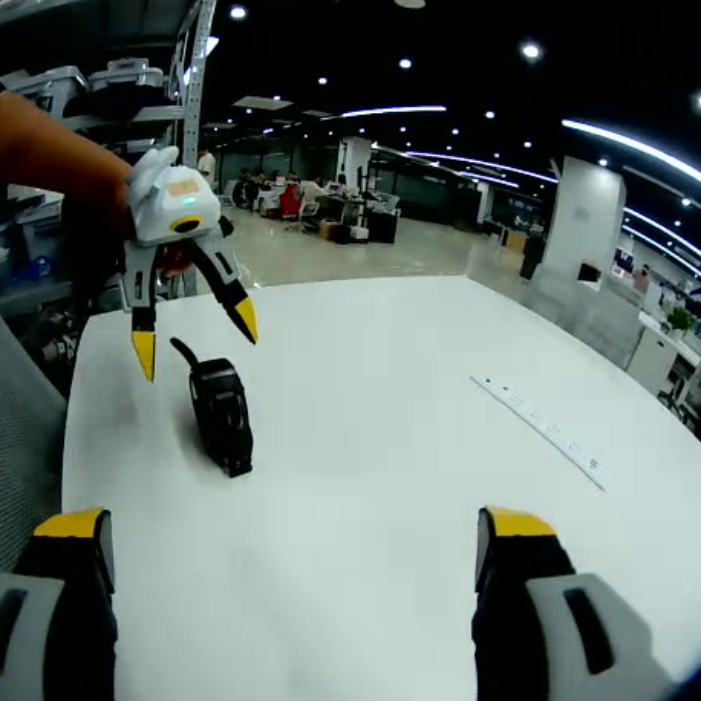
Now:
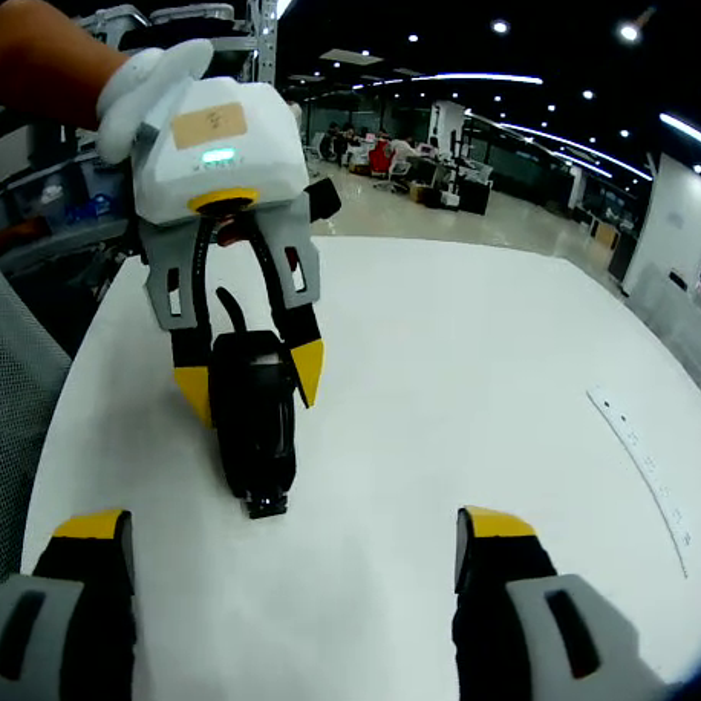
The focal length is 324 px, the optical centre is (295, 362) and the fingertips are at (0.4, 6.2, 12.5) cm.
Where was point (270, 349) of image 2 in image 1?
[225, 367]
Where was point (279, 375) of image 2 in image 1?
[234, 381]
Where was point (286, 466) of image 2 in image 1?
[247, 436]
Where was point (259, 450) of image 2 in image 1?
[230, 424]
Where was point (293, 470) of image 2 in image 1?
[251, 442]
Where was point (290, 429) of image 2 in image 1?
[245, 414]
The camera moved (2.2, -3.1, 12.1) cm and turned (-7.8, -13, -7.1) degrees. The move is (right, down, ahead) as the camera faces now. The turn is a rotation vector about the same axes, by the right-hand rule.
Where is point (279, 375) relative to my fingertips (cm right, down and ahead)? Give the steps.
Match in image 1: (234, 381)
Lens distortion: small
With the camera's turn undone = (234, 381) rotated by (7.8, 13, 7.1) degrees = (309, 334)
Shift in y = 334 - 375 = -41 px
Pixels from centre = 334 - 362 = -28 px
Depth = (focal length * move down - pixels from centre * move ahead) / shift = (324 * (-3.1) - (-28) * 12.1) / (-41) = (-1004.4 - (-338.8)) / (-41) = -665.6 / (-41) = 16.2 cm
Right of the camera = (x - centre x) * depth / focal length = (279 - 295) * 16.2 / 324 = -0.8 cm
Down from the camera = (y - centre y) * depth / focal length = (375 - 362) * 16.2 / 324 = 0.7 cm
From the fingertips = (right, down, depth) - fingertips = (-0.8, 0.7, 16.2) - (0.4, 6.2, 12.5) = (-1.2, -5.5, 3.7) cm
Would closing now pinch that exact spot? no
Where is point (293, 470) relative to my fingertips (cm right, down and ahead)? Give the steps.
Match in image 1: (251, 442)
Lens distortion: small
With the camera's turn undone = (251, 442) rotated by (7.8, 13, 7.1) degrees = (318, 395)
Shift in y = 395 - 470 = -75 px
Pixels from centre = 395 - 362 = 33 px
Depth = (focal length * move down - pixels from centre * move ahead) / shift = (324 * (-3.1) - 33 * 12.1) / (-75) = (-1004.4 - 399.3) / (-75) = -1403.7 / (-75) = 18.7 cm
Right of the camera: about -0.1 cm
Down from the camera: about 6.5 cm
From the fingertips = (right, down, depth) - fingertips = (-0.1, 6.5, 18.7) - (0.4, 6.2, 12.5) = (-0.5, 0.3, 6.2) cm
Would closing now pinch that exact spot? no
